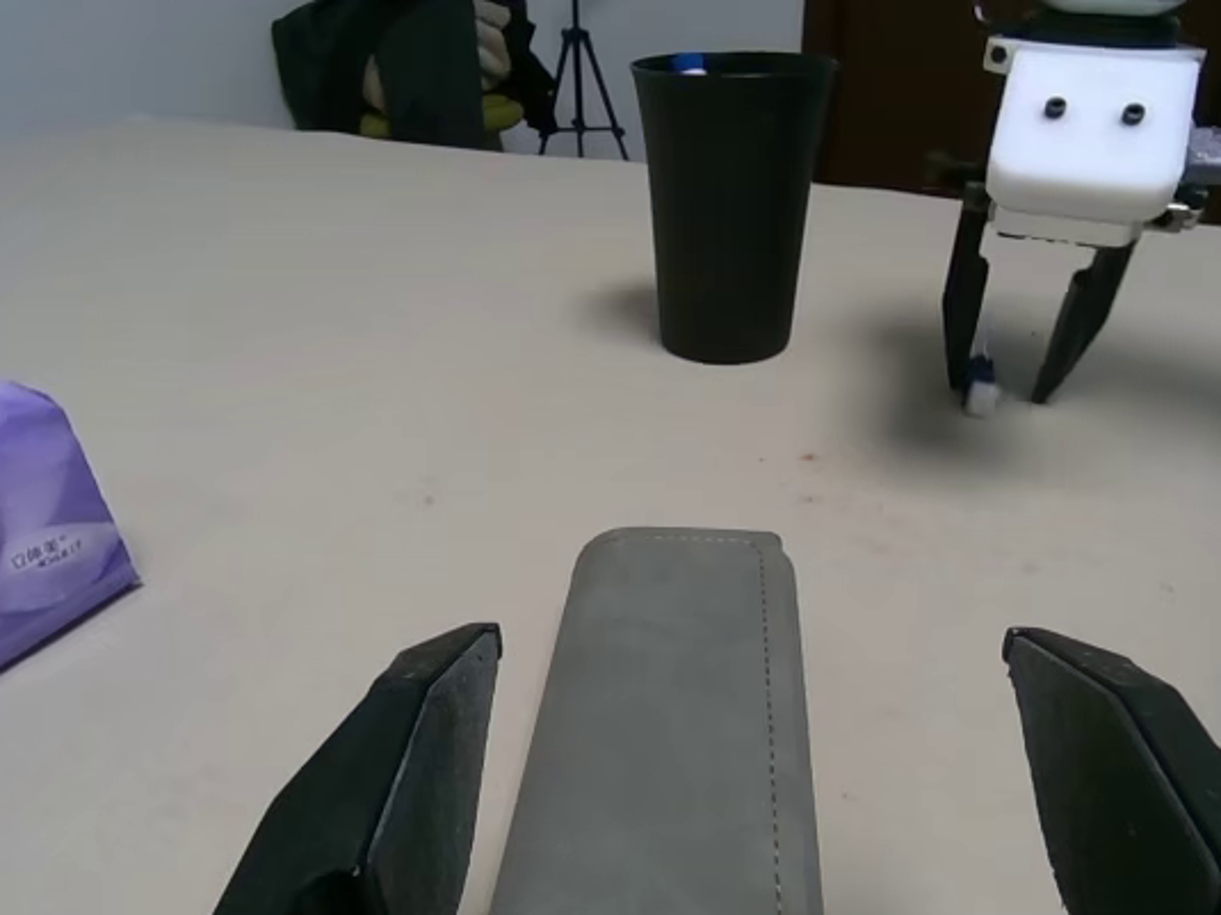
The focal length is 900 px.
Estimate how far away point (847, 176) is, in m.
2.207
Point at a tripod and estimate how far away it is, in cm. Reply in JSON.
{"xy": [578, 44], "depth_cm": 223.5}
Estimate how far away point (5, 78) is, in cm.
128.9
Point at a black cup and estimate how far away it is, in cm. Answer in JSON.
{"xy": [736, 131], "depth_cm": 33.5}
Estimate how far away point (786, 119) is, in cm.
33.8
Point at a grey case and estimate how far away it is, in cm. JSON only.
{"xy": [662, 838], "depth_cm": 16.0}
